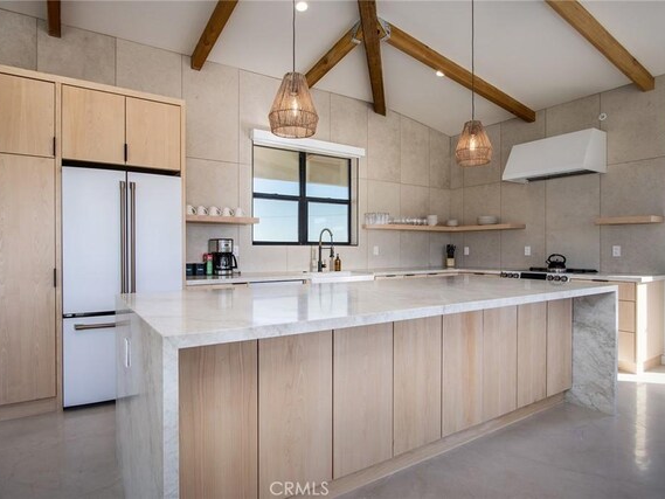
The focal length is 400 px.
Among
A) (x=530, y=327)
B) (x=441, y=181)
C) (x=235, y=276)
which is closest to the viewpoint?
(x=530, y=327)

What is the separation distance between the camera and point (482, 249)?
592cm

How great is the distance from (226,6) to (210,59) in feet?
3.15

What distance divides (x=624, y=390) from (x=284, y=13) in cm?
438

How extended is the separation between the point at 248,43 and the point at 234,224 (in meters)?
1.82

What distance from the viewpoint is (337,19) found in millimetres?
3814

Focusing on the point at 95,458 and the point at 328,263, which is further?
the point at 328,263

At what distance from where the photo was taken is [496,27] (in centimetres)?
379

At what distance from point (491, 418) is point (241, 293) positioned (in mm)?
1701

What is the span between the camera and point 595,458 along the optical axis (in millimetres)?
2252

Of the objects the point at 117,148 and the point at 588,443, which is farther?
the point at 117,148

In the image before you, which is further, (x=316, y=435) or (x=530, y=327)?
(x=530, y=327)

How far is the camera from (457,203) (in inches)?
245

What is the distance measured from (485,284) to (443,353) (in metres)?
0.62

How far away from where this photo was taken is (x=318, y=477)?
5.73ft

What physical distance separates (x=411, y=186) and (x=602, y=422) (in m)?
3.79

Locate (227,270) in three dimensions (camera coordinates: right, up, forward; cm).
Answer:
(-102, -20, 386)

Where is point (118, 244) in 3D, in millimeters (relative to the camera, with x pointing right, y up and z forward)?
(-1628, 36, 2997)

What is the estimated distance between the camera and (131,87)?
12.1 feet

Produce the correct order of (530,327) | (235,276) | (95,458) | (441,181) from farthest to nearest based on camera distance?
(441,181) → (235,276) → (530,327) → (95,458)

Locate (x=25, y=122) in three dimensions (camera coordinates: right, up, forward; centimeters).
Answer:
(-212, 88, 270)

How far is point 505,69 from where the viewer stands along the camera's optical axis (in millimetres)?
4406

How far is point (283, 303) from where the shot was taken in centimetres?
170
